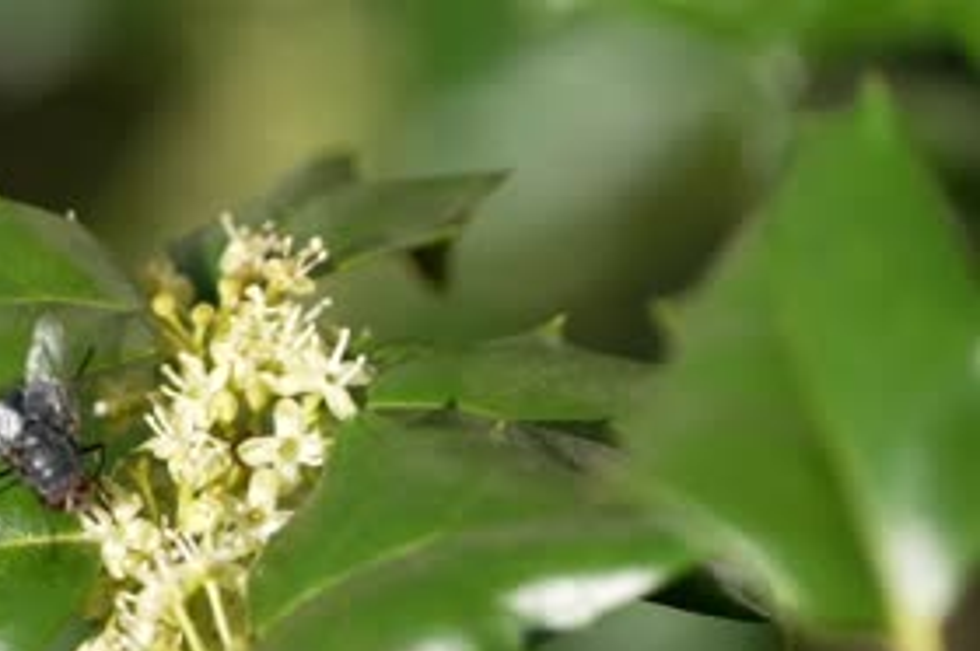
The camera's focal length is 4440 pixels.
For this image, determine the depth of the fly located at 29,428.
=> Its depth is about 24.6 cm.
